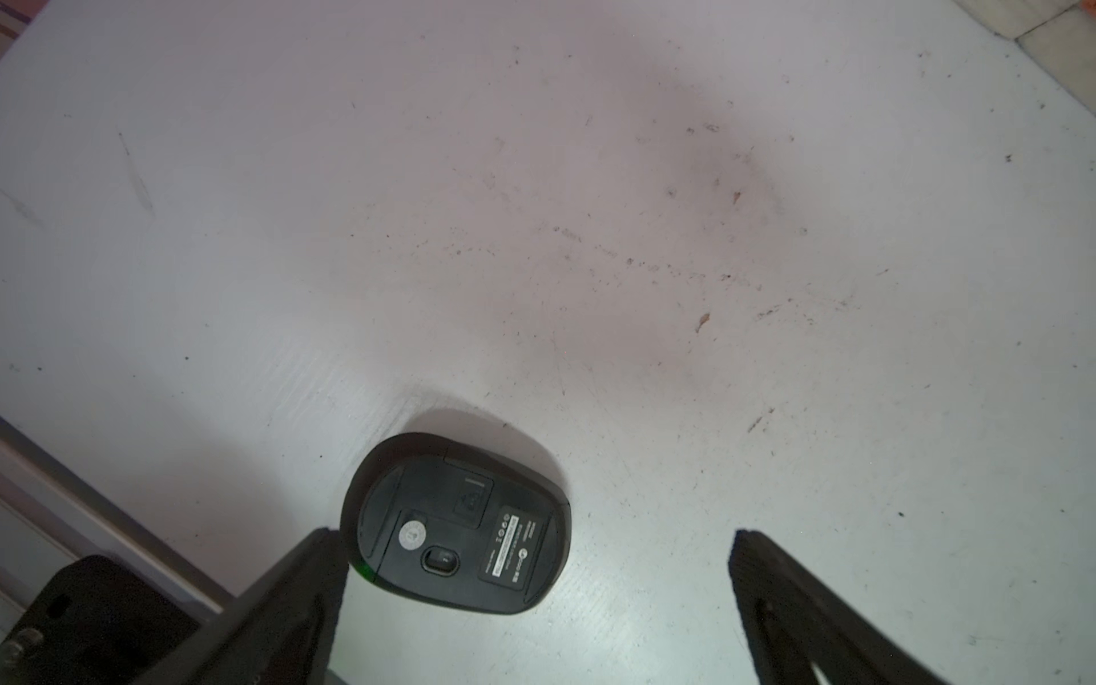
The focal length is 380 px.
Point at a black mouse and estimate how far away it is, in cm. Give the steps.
Pixel: (454, 529)
Endpoints: (347, 493), (566, 560)
Size in pixels = √((566 − 347)² + (560 − 493)²) = 229 px
Physical size ≈ 9.5 cm
Depth = focal length × physical size ÷ size in pixels = 380 × 9.5 ÷ 229 = 15.8 cm
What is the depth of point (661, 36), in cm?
19.6
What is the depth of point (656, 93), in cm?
19.5
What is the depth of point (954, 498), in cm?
20.5
